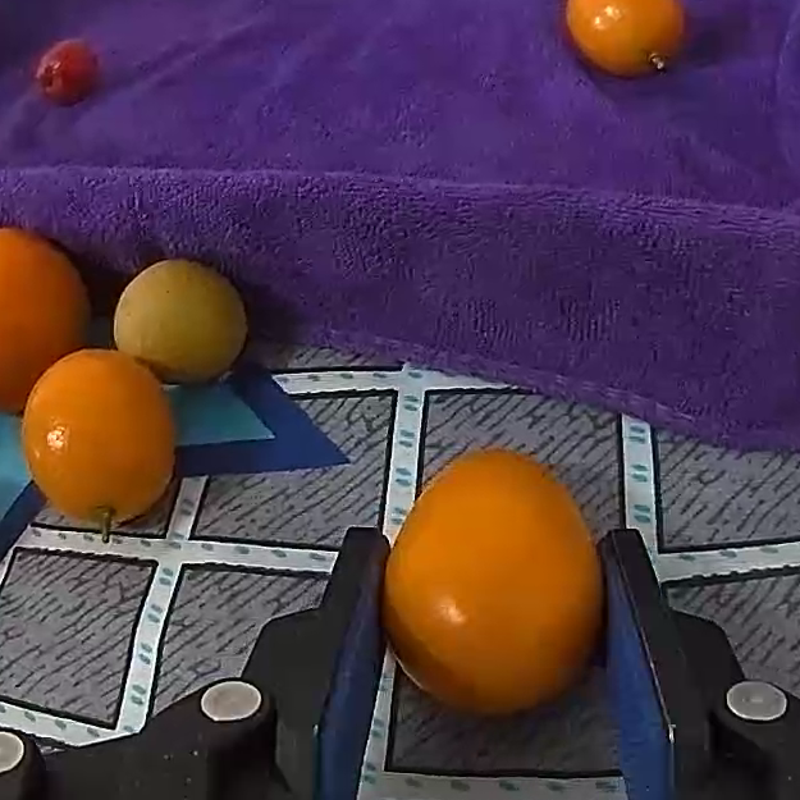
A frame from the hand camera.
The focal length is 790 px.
Find a small orange and give the pixel.
(624, 19)
teleop here, will the orange fruit at pixel (493, 583) fit between the pads at 50 millimeters open?
Yes
Give a pixel on the tiny red fruit, and its distance along the optical axis in mm.
(67, 71), 229 millimeters
Give a pixel on the purple towel, and its distance along the optical axis in mm.
(412, 199), 134 millimeters
